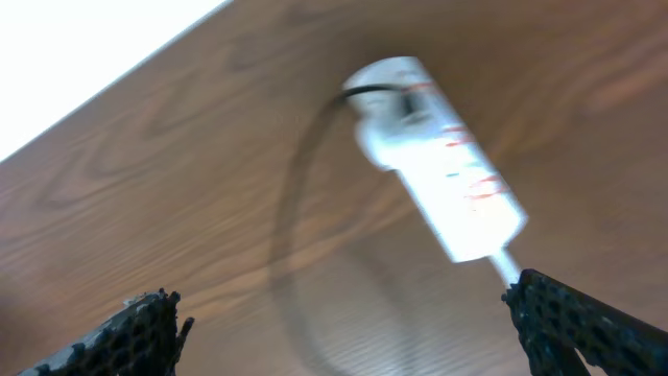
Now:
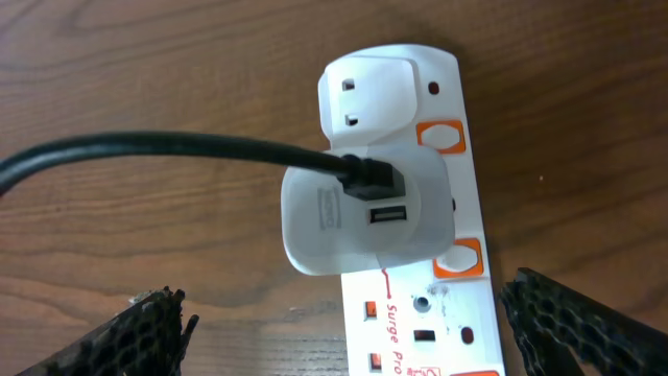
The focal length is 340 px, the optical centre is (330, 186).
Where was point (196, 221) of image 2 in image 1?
[302, 198]
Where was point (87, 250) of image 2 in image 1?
[231, 251]
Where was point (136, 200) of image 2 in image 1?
[254, 205]
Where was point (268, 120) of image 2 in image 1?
[321, 127]
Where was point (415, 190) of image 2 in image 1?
[424, 107]
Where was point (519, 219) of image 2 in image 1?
[469, 117]
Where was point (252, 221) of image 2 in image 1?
[336, 181]
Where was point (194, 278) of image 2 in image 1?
[315, 228]
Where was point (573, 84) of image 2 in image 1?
[464, 52]
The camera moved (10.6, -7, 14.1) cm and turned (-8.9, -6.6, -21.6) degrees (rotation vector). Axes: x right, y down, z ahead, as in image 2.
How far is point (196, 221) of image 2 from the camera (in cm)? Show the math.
In image 1: (302, 198)
Lens distortion: small
Corrected for the turn = (302, 198) rotated by (8.9, 6.6, 21.6) degrees = (348, 142)
Parallax in x = 348 - 196 = 152 px
Pixels from centre = 348 - 330 = 18 px
Depth = (focal length · move right - pixels from centre · move ahead) / parallax = (340 · 10.6 - 18 · 14.1) / 152 = (3604 - 253.8) / 152 = 3350.2 / 152 = 22.0 cm
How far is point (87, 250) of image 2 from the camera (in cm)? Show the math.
In image 1: (231, 251)
Lens distortion: small
Corrected for the turn = (231, 251) rotated by (8.9, 6.6, 21.6) degrees = (266, 165)
Parallax in x = 266 - 87 = 179 px
Pixels from centre = 266 - 330 = -64 px
Depth = (focal length · move right - pixels from centre · move ahead) / parallax = (340 · 10.6 - (-64) · 14.1) / 179 = (3604 - (-902.4)) / 179 = 4506.4 / 179 = 25.2 cm
